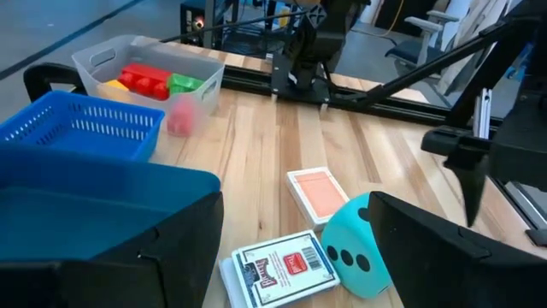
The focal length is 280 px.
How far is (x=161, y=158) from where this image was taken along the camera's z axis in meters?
0.39

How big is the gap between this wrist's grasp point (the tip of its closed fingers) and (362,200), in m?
0.19

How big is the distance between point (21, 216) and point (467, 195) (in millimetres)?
460

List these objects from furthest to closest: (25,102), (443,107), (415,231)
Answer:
(25,102) > (443,107) > (415,231)

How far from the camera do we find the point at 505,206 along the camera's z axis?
0.45 m

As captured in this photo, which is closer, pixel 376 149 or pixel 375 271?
pixel 375 271

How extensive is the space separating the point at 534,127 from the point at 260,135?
1.142 feet

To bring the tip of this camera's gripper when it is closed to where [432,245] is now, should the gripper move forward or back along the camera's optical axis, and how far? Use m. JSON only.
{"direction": "back", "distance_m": 0.039}

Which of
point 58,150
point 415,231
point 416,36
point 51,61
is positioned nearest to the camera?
point 415,231

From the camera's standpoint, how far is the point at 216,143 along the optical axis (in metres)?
0.44

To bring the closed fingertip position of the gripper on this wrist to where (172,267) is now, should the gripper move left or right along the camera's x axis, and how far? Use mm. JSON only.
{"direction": "left", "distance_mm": 34}

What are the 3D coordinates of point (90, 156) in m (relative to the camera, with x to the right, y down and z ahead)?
(-0.195, 0.000, 0.289)

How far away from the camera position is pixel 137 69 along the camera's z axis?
48.8 centimetres

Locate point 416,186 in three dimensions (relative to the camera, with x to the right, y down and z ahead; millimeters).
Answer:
(232, 48, 452)

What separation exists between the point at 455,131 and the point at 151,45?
1.611 ft

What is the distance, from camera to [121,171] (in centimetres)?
29.5

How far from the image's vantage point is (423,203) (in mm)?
422

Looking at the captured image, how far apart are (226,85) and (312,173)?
0.940 ft

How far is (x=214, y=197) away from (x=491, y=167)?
8.31 inches

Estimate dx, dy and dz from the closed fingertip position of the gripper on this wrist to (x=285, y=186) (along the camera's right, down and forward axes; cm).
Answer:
(0.5, 2.4, 28.3)

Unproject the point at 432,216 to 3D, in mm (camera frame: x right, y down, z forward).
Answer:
(47, 18, 82)

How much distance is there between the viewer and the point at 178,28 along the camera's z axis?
2995mm

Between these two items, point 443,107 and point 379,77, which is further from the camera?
point 379,77

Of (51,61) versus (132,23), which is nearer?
(51,61)

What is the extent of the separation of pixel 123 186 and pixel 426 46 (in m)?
2.17

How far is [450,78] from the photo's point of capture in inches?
82.39

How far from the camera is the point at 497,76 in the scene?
539mm
